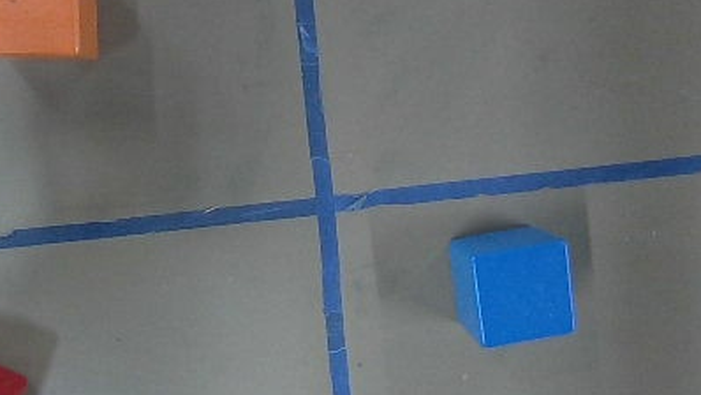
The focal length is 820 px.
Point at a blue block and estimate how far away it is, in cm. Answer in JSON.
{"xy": [513, 295], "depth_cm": 41.2}
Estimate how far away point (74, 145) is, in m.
0.447
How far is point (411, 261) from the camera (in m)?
0.459
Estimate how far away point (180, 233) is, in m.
0.456
